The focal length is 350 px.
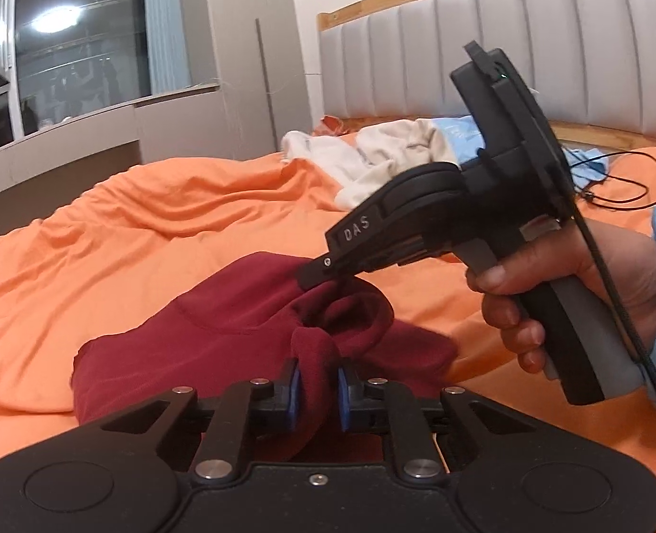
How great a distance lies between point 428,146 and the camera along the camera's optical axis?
64.3 centimetres

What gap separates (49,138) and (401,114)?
156.1cm

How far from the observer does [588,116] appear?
684 millimetres

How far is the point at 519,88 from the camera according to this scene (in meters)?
0.120

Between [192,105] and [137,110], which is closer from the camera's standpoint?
[137,110]

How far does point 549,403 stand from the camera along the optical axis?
18.1 cm

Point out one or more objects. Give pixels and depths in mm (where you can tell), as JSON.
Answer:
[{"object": "black cable", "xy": [624, 181]}, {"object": "grey padded headboard", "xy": [553, 48], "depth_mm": 680}, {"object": "dark red garment", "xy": [229, 329]}, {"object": "orange bedsheet", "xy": [77, 262], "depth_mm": 626}]

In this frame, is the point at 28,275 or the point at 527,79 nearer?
the point at 28,275

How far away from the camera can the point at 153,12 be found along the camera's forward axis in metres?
1.627

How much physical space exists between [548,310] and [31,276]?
2.901 feet

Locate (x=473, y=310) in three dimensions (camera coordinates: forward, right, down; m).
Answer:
(0.347, 0.151, 0.044)

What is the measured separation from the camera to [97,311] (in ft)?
1.446

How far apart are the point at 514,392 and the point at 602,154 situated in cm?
76.8

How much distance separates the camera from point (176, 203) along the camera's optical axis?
29.95 inches

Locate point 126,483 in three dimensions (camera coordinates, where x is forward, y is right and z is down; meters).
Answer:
(0.048, -0.037, 0.040)

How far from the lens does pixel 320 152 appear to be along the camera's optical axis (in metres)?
0.935

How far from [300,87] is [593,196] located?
6.025 ft

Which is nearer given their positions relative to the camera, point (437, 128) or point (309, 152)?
point (437, 128)
